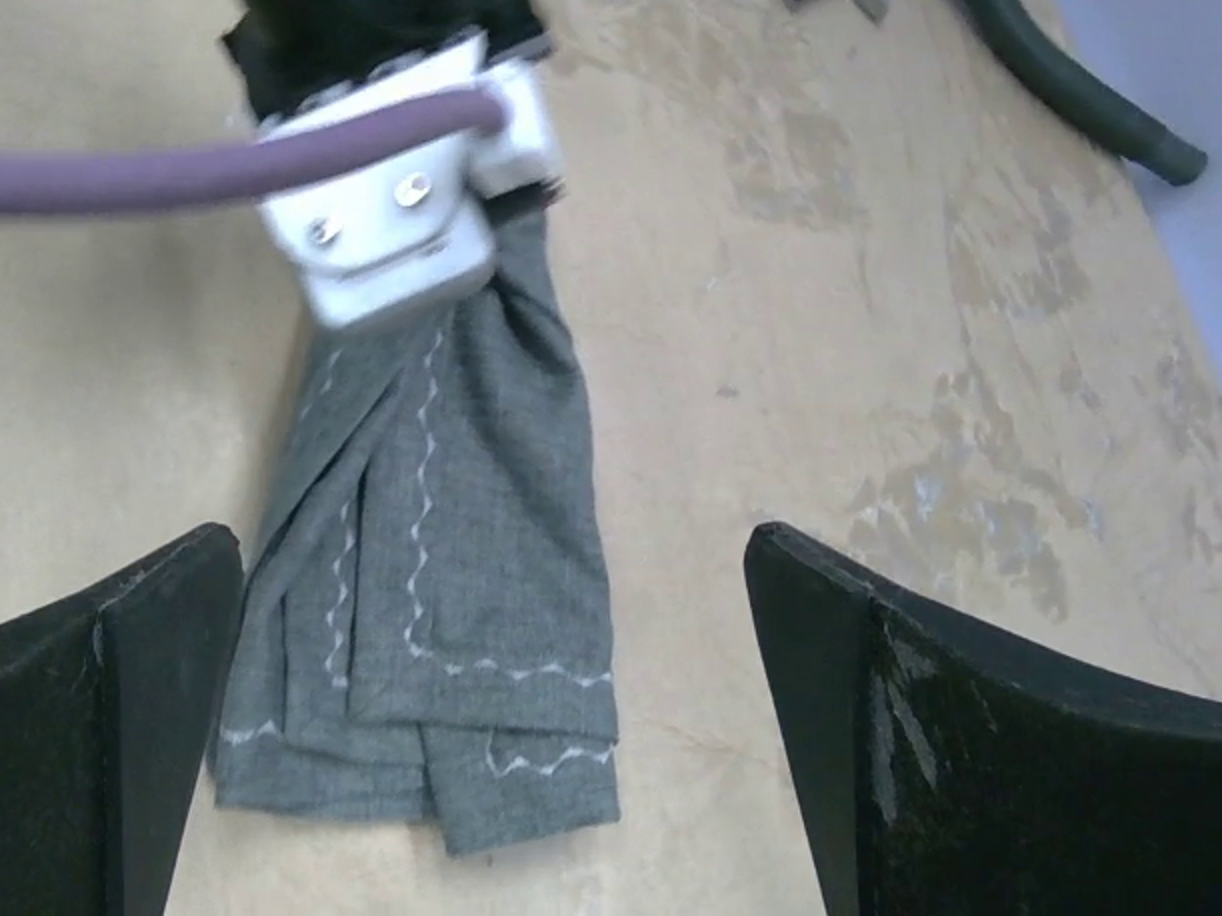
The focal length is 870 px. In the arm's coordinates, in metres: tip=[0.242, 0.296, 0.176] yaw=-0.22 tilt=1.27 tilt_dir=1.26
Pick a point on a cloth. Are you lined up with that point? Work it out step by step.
Cloth: pixel (419, 707)
Going straight down, the gripper lands at: (367, 653)
Error right in the picture ≈ 0.019 m
Error up in the picture ≈ -0.016 m
Picture right, in the arm's axes = (cos(yaw), sin(yaw)) = (cos(-0.22), sin(-0.22)) = (0.976, -0.218)
Picture up, in the arm's axes = (-sin(yaw), cos(yaw)) = (0.218, 0.976)
Move = error right × picture right + error up × picture up = 0.019 × (0.976, -0.218) + (-0.016) × (0.218, 0.976) = (0.015, -0.020) m
New position = tip + move = (0.242, 0.296) + (0.015, -0.020) = (0.257, 0.276) m
Distance to move = √(0.015² + (-0.020)²) = 0.025 m
Lined up (within 0.02 m)? 0.025 ≥ 0.02, so no
